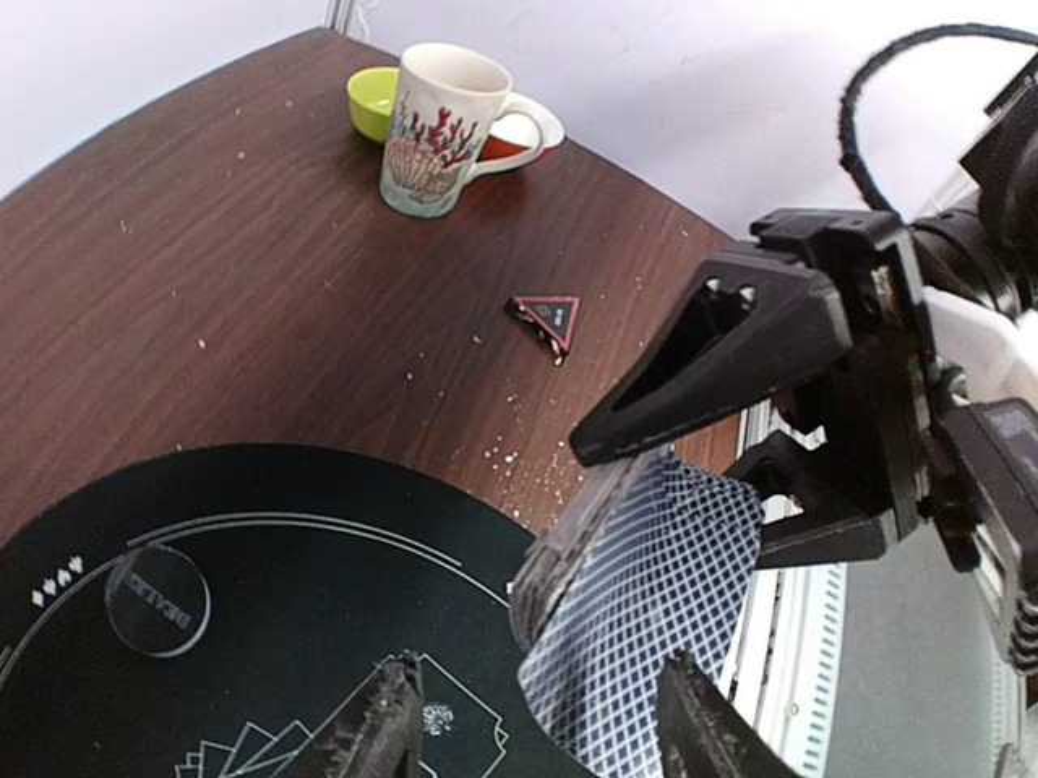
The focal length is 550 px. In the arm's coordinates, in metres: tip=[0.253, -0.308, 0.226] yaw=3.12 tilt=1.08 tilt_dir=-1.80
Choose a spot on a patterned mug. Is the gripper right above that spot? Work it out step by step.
Patterned mug: pixel (451, 89)
Spot straight below the gripper: (521, 688)
Offset right in the image ≈ -0.042 m
Offset up in the image ≈ 0.383 m
Image right, in the arm's axes = (cos(yaw), sin(yaw)) = (cos(3.12), sin(3.12)) = (-1.000, 0.022)
Image up, in the arm's axes = (-sin(yaw), cos(yaw)) = (-0.022, -1.000)
Move = offset right × image right + offset up × image up = -0.042 × (-1.000, 0.022) + 0.383 × (-0.022, -1.000) = (0.034, -0.384) m
Goal = tip + move = (0.253, -0.308) + (0.034, -0.384) = (0.287, -0.692) m
Distance to move = √(0.034² + (-0.384)²) = 0.386 m
Lined up (within 0.02 m)? 0.386 ≥ 0.02, so no
